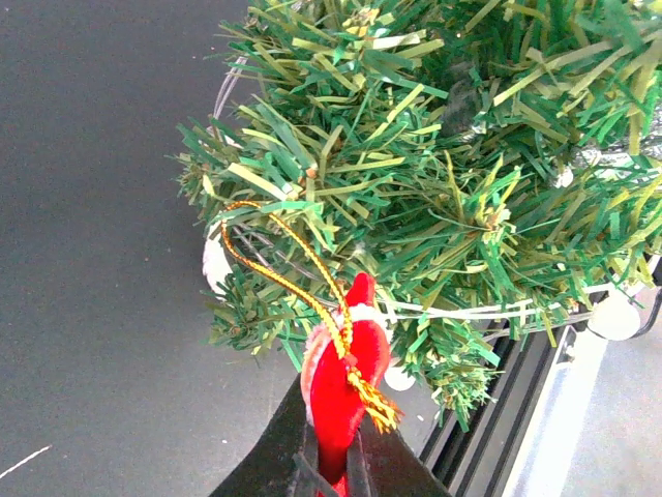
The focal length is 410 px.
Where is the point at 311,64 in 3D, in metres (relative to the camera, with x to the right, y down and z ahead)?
(-0.005, -0.041, 0.088)

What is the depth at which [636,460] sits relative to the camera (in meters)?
0.493

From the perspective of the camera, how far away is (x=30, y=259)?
0.787ft

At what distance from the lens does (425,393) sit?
0.360 m

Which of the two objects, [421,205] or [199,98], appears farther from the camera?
[199,98]

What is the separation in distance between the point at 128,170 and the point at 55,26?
0.113 metres

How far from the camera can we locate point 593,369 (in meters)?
0.495

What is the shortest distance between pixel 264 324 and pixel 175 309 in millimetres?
186

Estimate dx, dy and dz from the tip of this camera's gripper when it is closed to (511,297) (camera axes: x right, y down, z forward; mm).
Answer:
(53, -19, 26)

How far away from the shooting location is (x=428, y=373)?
0.135 m

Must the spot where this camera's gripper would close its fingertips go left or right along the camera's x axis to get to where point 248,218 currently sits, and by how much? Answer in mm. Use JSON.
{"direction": "left", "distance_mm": 20}

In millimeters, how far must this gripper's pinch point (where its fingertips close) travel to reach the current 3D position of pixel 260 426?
213

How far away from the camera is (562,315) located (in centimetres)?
13.2

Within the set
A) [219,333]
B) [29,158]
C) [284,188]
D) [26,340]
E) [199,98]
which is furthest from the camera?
[199,98]

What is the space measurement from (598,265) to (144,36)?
34.3cm

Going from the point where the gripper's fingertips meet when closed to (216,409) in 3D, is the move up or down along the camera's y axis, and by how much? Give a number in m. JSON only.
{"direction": "down", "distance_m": 0.073}

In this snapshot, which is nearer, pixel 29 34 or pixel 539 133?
pixel 539 133

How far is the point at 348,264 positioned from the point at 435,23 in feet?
0.239

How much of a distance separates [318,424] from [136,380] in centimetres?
22.7

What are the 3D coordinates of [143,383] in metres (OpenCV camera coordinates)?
(-0.119, 0.083, 0.252)

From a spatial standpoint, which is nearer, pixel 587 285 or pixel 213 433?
pixel 587 285

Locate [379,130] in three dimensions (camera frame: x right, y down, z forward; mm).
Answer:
(11, -28, 94)

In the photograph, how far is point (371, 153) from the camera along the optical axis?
0.093 m

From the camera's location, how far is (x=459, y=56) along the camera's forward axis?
0.119 meters

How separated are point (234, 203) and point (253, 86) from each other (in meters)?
0.294

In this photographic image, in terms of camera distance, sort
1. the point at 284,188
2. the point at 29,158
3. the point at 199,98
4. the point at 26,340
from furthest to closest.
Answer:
the point at 199,98
the point at 29,158
the point at 26,340
the point at 284,188

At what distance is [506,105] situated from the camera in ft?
0.372
